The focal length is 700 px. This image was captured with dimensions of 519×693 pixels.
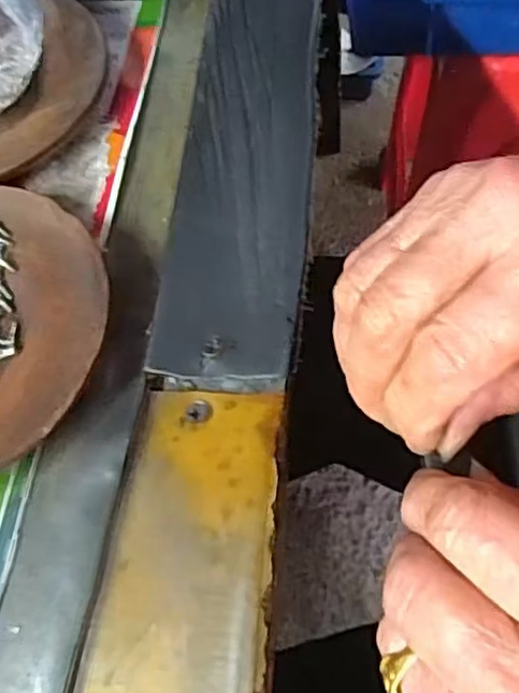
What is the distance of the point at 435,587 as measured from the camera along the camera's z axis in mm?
167

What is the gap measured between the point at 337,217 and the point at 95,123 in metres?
0.772

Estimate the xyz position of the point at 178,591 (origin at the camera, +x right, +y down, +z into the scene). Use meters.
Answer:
(-0.023, 0.070, 0.213)

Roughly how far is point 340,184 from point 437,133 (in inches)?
18.10

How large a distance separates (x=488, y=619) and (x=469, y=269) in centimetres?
7.9

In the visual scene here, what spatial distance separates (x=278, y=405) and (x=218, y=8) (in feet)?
0.612

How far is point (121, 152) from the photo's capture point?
11.14 inches

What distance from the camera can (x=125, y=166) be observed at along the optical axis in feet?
0.918

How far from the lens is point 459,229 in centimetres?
17.3

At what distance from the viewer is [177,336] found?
9.35 inches

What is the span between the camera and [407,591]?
17.1cm

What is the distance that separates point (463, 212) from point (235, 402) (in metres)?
0.102

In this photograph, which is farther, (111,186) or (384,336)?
(111,186)

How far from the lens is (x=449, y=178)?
18.6 centimetres

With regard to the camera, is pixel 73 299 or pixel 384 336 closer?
pixel 384 336

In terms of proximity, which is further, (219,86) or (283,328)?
(219,86)

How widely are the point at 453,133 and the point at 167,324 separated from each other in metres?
0.452

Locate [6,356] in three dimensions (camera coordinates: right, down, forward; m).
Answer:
(-0.087, 0.002, 0.245)

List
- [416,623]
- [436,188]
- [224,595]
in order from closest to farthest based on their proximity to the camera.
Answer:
1. [416,623]
2. [436,188]
3. [224,595]

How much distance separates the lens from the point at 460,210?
0.174 m

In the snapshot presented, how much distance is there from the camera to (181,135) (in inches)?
11.31

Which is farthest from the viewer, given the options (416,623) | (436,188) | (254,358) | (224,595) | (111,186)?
(111,186)

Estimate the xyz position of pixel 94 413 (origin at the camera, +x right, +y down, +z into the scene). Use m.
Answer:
(-0.054, 0.021, 0.237)
